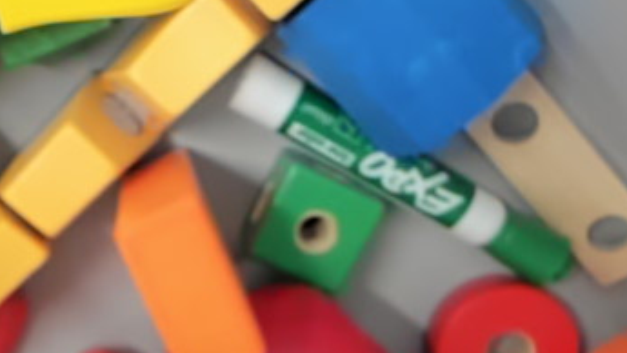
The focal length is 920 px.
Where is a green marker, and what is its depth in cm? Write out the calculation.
Pixel: (271, 95)
Endpoints: (242, 78), (570, 270)
Apparent span = √((570 - 242)² + (270 - 78)²) = 380 px
Physical span ≈ 12.1 cm
Depth = focal length × physical span / apparent span = 920 × 12.1 / 380 = 29.3 cm
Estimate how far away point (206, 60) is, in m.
0.246
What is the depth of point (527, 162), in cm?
29.4
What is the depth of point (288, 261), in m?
0.279
